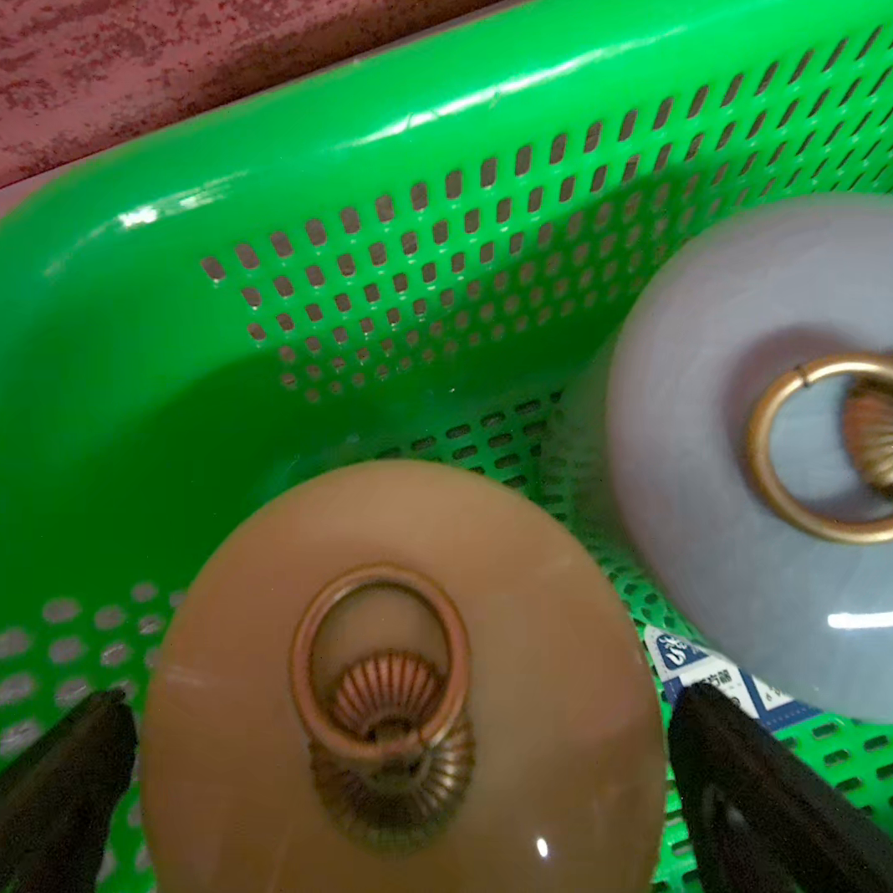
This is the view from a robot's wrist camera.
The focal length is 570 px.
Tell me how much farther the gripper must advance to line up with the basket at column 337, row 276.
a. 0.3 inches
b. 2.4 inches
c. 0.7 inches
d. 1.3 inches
b.
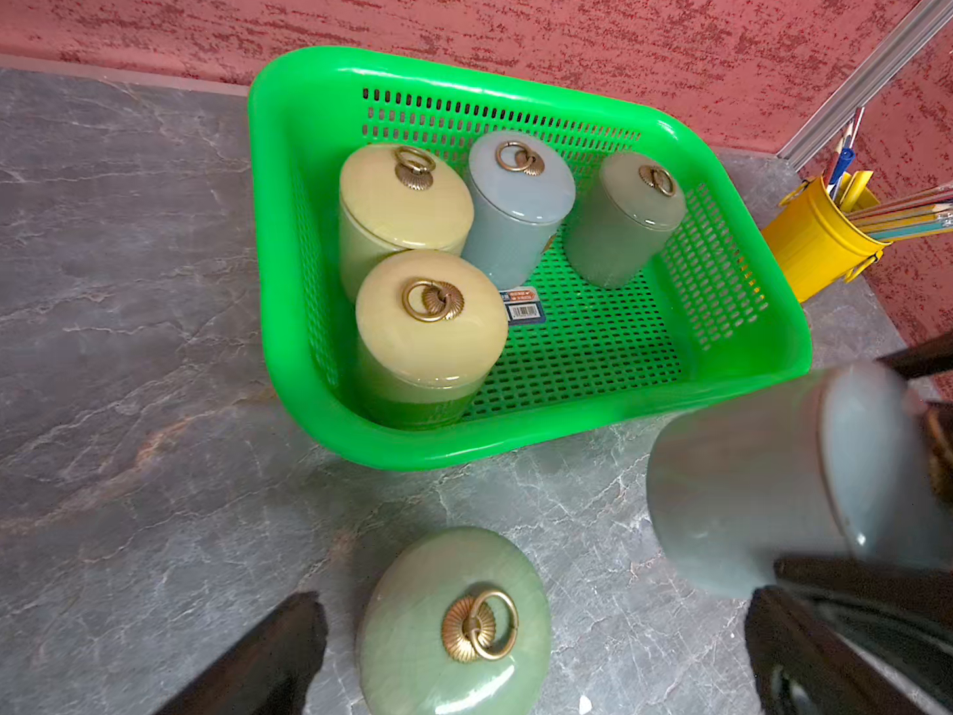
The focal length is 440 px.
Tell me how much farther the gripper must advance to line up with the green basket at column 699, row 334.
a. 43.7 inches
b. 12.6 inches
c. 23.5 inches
b.
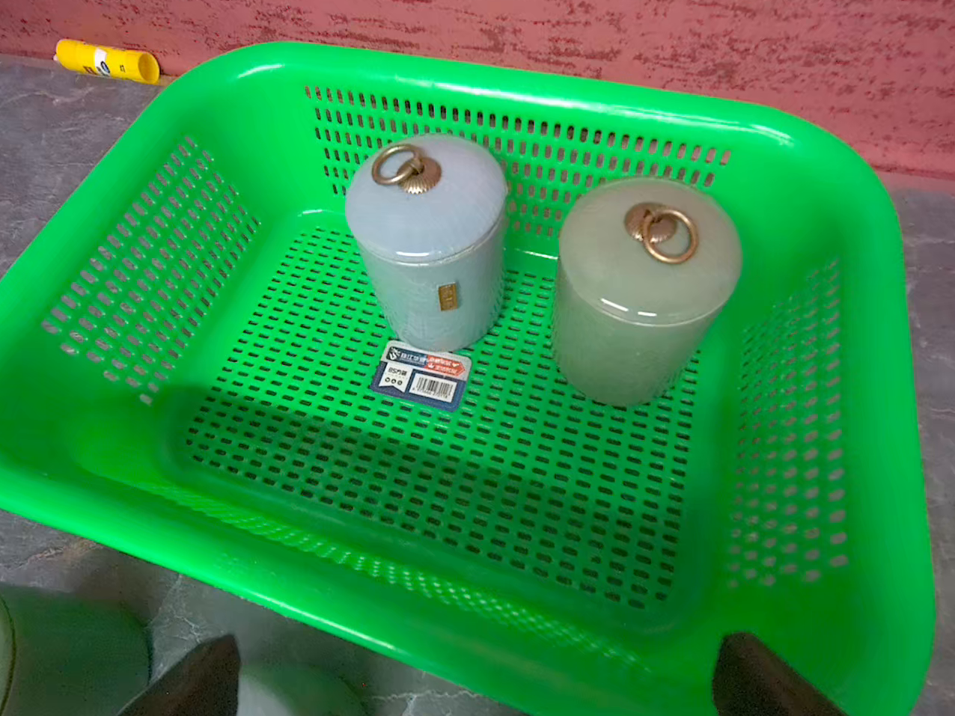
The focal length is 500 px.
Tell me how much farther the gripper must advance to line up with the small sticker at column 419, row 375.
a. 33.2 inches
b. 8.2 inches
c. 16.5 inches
b.
